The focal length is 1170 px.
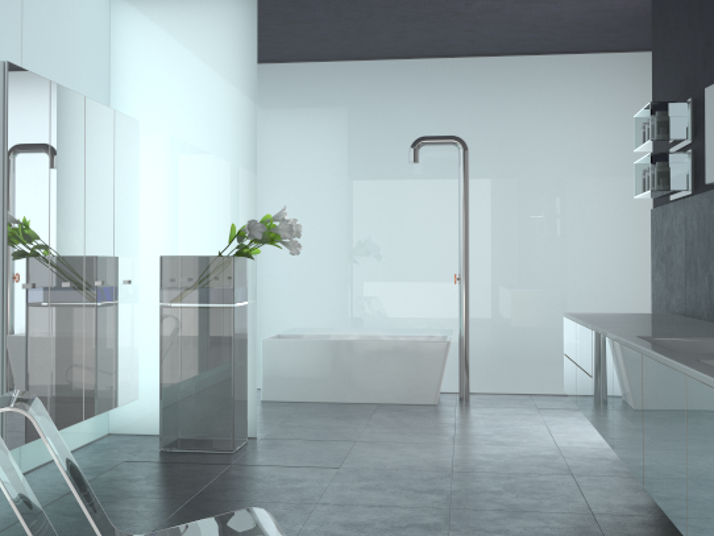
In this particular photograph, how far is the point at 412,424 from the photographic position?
34.7 feet

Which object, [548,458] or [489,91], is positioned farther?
[489,91]

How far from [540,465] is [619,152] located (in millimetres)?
5567

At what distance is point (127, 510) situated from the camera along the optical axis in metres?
6.69

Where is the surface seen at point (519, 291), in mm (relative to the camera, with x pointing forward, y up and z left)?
(13188, -260, -1791)

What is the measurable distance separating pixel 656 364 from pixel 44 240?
401cm

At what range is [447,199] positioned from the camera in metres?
13.3

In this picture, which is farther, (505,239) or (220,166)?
(505,239)

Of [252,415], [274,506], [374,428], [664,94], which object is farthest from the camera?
[374,428]

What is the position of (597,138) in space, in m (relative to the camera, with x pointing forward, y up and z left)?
(13.12, 1.42, -2.63)

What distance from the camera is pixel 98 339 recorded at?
26.6 ft

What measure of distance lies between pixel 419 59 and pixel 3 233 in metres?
7.66

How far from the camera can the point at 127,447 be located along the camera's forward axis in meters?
9.02

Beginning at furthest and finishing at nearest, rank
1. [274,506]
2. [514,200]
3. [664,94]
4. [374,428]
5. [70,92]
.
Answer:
[514,200] > [374,428] > [664,94] > [70,92] > [274,506]

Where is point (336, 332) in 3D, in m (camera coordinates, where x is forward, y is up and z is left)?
(12.27, -0.67, 0.22)

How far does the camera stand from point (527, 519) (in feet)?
21.8

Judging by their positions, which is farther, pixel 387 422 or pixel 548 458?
pixel 387 422

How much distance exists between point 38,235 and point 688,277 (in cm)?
414

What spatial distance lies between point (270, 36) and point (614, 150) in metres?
4.03

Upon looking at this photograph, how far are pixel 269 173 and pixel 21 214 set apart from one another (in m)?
6.89

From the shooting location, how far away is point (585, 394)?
701 centimetres

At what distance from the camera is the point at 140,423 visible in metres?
9.66

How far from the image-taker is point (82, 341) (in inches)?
306
